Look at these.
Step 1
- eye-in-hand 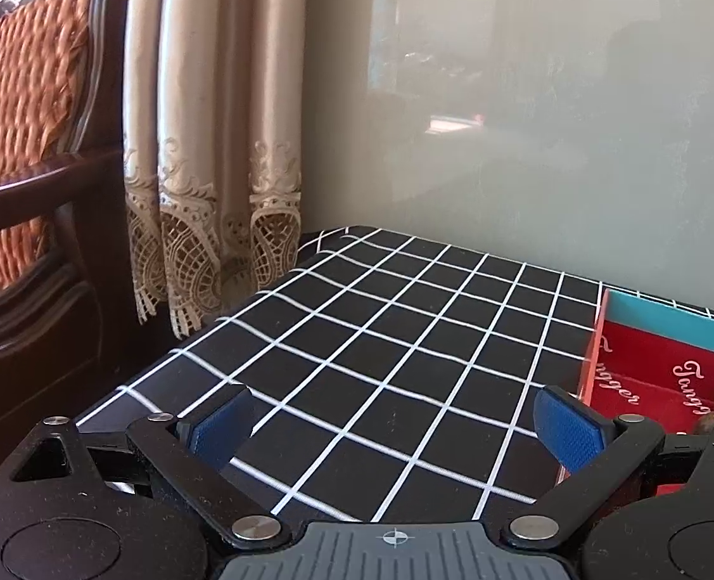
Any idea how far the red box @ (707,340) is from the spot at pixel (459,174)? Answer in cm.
32.6 cm.
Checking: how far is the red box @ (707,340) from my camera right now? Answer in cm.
24.3 cm.
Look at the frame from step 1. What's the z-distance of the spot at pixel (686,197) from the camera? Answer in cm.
38.9 cm.
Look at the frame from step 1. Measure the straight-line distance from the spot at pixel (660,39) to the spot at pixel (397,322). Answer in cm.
37.6 cm.
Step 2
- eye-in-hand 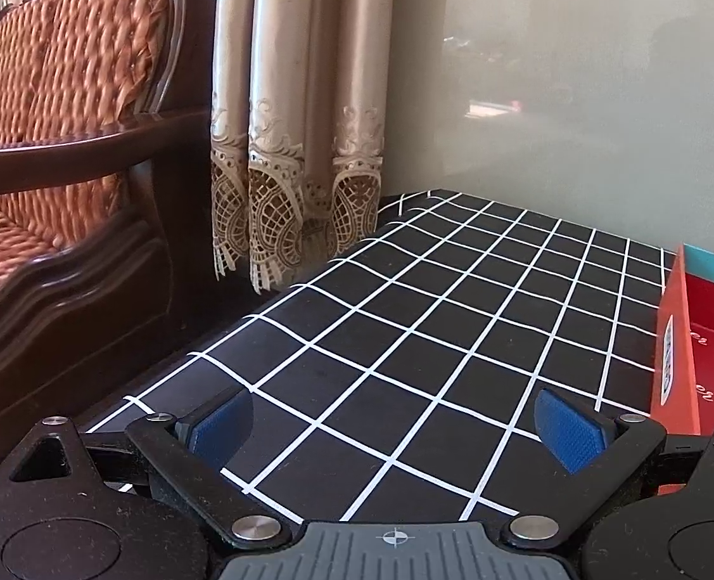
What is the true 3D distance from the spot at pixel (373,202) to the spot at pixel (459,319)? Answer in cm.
32.1 cm.
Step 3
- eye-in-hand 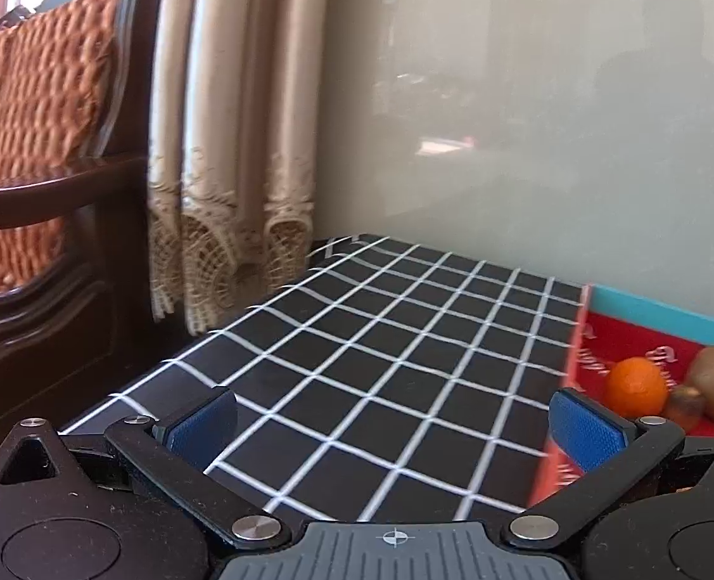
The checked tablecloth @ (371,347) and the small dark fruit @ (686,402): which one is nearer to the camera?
The small dark fruit.
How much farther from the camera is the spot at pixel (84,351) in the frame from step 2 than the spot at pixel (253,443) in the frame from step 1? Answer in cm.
32.1 cm.
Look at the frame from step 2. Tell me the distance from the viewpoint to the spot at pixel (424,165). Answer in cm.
60.2 cm.
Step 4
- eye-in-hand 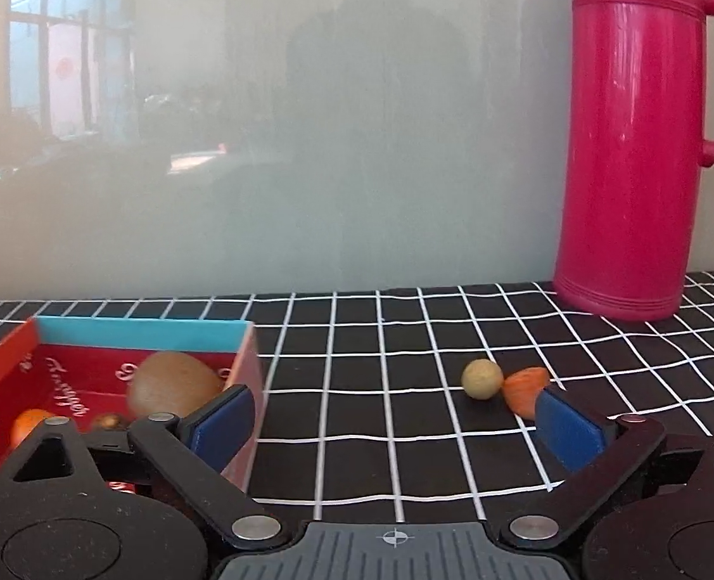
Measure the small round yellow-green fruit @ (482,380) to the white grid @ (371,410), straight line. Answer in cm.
7.1 cm.
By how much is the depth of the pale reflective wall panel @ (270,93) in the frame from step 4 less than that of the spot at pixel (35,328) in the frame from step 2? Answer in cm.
6.5 cm.
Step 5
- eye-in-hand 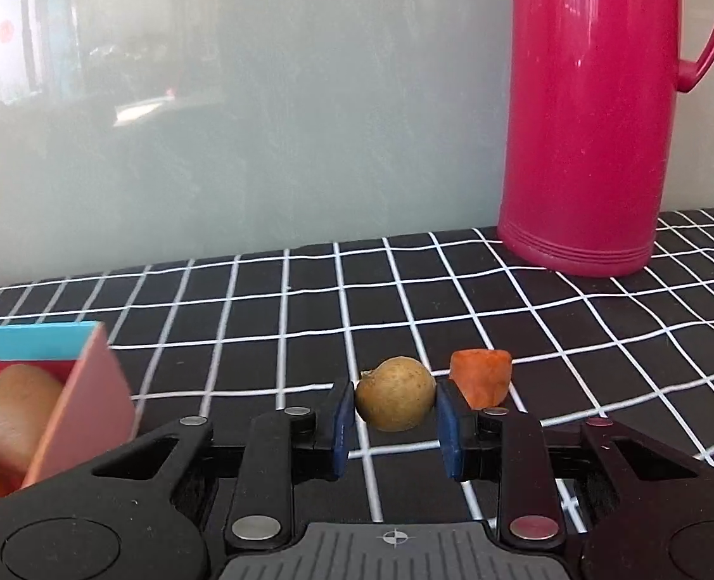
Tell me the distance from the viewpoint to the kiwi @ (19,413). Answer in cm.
16.7 cm.
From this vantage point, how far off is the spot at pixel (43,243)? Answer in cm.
39.0 cm.
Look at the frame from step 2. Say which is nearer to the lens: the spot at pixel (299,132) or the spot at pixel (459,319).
The spot at pixel (459,319).
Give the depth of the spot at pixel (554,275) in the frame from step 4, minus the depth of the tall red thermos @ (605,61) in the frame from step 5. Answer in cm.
19.4 cm.
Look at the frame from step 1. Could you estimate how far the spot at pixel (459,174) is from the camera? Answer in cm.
50.2 cm.
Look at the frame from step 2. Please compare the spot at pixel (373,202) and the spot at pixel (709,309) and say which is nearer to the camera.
The spot at pixel (709,309).
